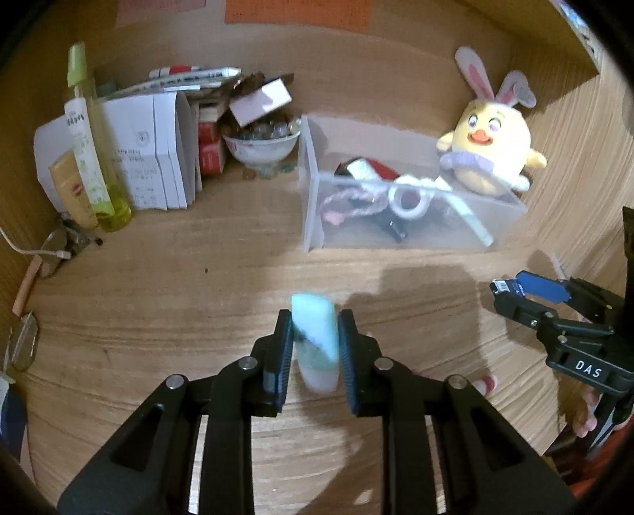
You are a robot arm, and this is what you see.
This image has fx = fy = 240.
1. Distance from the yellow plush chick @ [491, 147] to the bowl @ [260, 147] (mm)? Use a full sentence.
A straight line from the bowl @ [260, 147] to the yellow plush chick @ [491, 147] would be 347 millimetres long.
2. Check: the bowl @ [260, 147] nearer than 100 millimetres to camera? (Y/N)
N
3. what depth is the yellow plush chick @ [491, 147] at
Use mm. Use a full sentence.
The z-distance from the camera to the yellow plush chick @ [491, 147] is 282 millimetres.
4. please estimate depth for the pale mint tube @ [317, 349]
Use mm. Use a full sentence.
The distance from the camera to the pale mint tube @ [317, 349] is 97 millimetres.
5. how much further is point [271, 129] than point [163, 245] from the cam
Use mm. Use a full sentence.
The depth offset of point [271, 129] relative to point [163, 245] is 67 millimetres.
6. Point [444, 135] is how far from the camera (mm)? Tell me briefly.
Point [444, 135] is at a depth of 388 millimetres.
